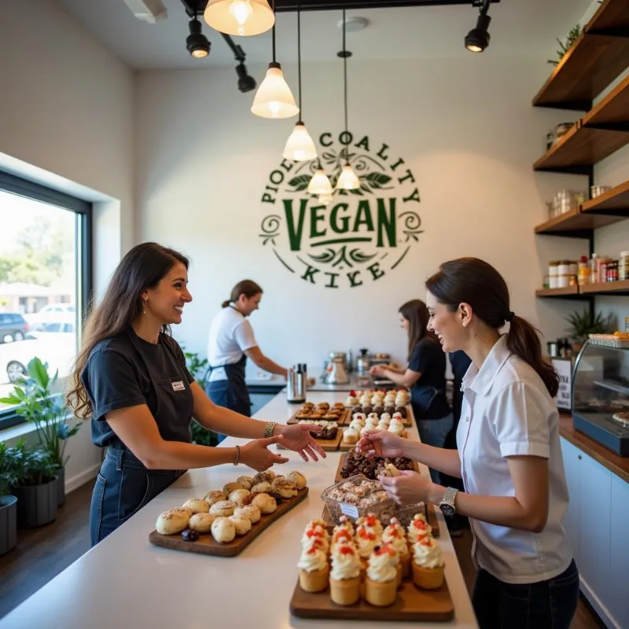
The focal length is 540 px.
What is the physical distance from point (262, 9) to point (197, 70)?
146 inches

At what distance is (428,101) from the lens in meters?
4.86

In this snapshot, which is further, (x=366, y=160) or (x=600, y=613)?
(x=366, y=160)

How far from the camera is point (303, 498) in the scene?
5.76 ft

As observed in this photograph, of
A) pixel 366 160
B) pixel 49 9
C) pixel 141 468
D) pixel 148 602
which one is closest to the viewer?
pixel 148 602

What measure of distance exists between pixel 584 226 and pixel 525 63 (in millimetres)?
1564

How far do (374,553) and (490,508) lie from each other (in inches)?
11.7

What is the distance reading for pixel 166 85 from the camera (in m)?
5.13

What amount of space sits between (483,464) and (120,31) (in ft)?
14.4

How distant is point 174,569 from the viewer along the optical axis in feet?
4.28

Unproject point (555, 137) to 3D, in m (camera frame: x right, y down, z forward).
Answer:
(1.98, -1.45, 4.43)

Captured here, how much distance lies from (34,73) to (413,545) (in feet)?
12.3

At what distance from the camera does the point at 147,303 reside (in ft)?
6.09

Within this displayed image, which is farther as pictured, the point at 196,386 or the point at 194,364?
the point at 194,364

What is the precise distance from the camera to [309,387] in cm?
422

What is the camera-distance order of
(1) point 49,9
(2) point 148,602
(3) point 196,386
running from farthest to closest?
1. (1) point 49,9
2. (3) point 196,386
3. (2) point 148,602

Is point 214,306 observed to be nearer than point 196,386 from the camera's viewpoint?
No

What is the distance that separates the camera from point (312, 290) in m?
5.04

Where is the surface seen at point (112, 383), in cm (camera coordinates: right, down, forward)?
(-61, 21, 162)

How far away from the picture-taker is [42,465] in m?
3.51

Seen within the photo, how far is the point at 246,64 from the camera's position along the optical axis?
5.01 meters

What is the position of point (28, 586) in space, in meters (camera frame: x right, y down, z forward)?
(-1.48, 1.41, 2.79)

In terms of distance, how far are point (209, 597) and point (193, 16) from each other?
3.38m
